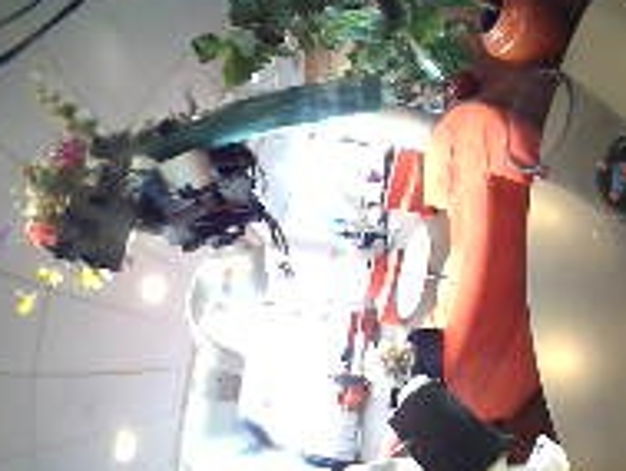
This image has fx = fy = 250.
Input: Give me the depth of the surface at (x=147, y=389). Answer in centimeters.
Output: 185.8 centimeters
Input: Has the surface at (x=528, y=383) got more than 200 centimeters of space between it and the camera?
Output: no
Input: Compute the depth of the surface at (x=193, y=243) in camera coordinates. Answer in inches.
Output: 14.5 inches
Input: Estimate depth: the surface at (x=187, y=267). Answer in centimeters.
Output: 260.4 centimeters
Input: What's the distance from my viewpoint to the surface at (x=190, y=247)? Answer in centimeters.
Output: 36.9 centimeters
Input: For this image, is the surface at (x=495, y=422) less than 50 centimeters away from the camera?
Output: no
